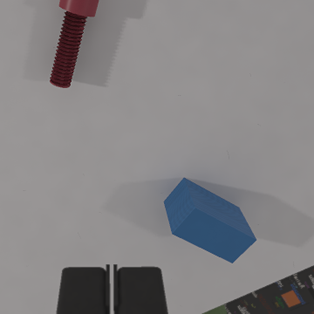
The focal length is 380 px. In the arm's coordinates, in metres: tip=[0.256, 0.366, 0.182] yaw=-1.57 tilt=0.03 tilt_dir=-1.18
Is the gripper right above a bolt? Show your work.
Bolt: pixel (70, 39)
Spot straight below the gripper: (102, 65)
Error right in the image ≈ -0.026 m
Error up in the image ≈ 0.029 m
Image right, in the arm's axes = (cos(yaw), sin(yaw)) = (cos(-1.57), sin(-1.57)) = (0.001, -1.000)
Image up, in the arm's axes = (-sin(yaw), cos(yaw)) = (1.000, 0.001)
Move = error right * image right + error up * image up = -0.026 * (0.001, -1.000) + 0.029 * (1.000, 0.001) = (0.029, 0.026) m
Target = tip + move = (0.256, 0.366) + (0.029, 0.026) = (0.285, 0.392) m
Distance to move = sqrt(0.029^2 + 0.026^2) = 0.039 m
Lined up (within 0.02 m)? 0.039 >= 0.02, so no
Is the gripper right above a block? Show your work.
Block: pixel (208, 221)
Spot straight below the gripper: (102, 65)
Error right in the image ≈ 0.101 m
Error up in the image ≈ -0.143 m
Image right, in the arm's axes = (cos(yaw), sin(yaw)) = (cos(-1.57), sin(-1.57)) = (0.001, -1.000)
Image up, in the arm's axes = (-sin(yaw), cos(yaw)) = (1.000, 0.001)
Move = error right * image right + error up * image up = 0.101 * (0.001, -1.000) + (-0.143) * (1.000, 0.001) = (-0.143, -0.101) m
Target = tip + move = (0.256, 0.366) + (-0.143, -0.101) = (0.113, 0.265) m
Distance to move = sqrt((-0.143)^2 + (-0.101)^2) = 0.175 m
Lined up (within 0.02 m)? 0.175 >= 0.02, so no
